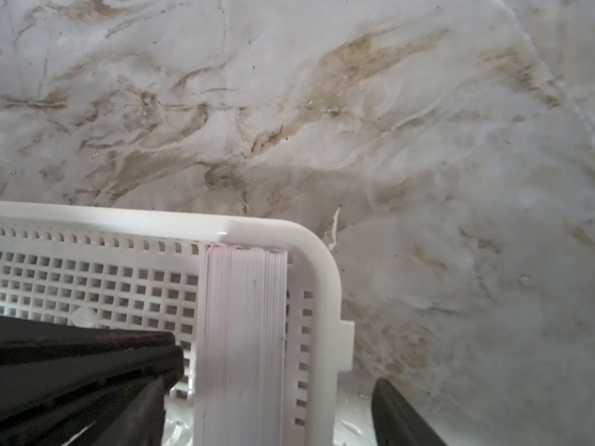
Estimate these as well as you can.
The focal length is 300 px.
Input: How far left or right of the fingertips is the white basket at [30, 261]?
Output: Estimate: 14.0 cm to the left.
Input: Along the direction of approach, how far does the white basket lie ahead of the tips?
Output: Something like 9.1 cm.
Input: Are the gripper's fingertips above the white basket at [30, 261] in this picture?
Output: No.
